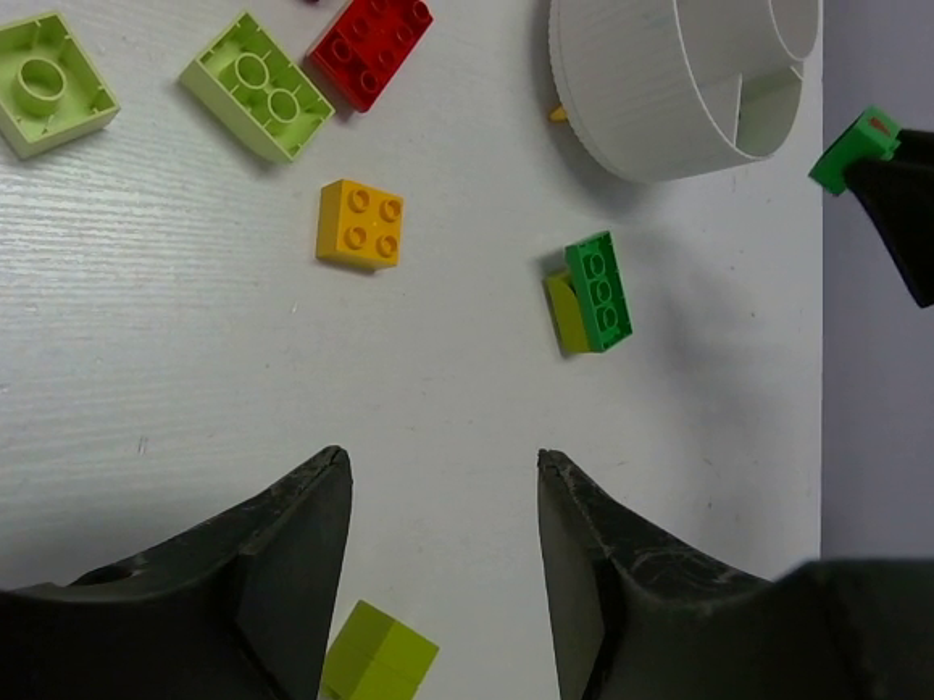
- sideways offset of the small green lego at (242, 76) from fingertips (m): 0.083 to the left
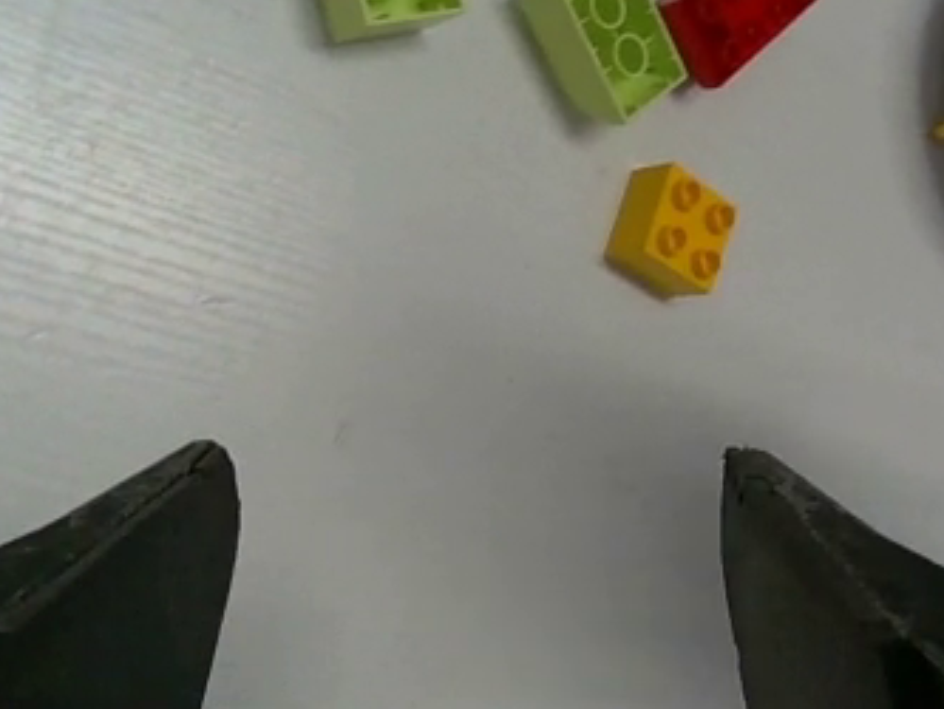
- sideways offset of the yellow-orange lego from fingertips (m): 0.052 to the right
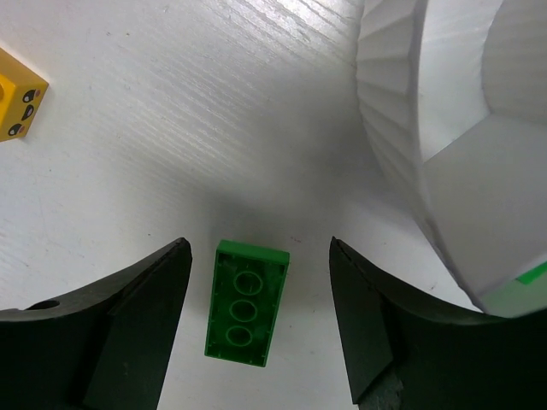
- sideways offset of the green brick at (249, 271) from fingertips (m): 0.004 to the left
